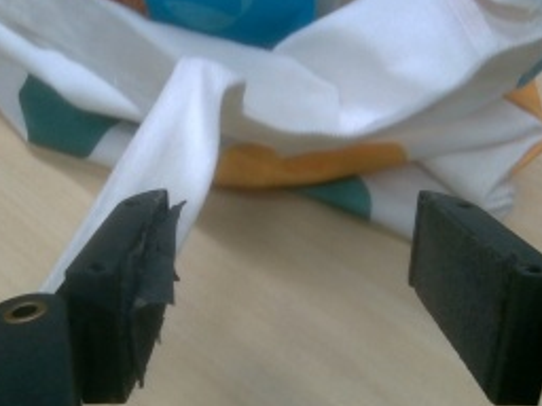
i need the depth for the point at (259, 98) about 17.6 cm
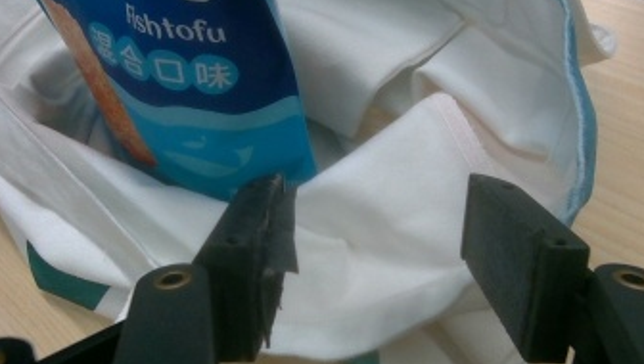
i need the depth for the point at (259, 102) about 15.3 cm
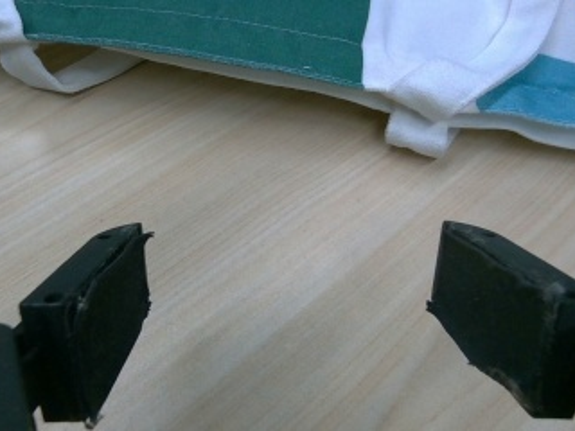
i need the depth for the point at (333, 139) about 17.7 cm
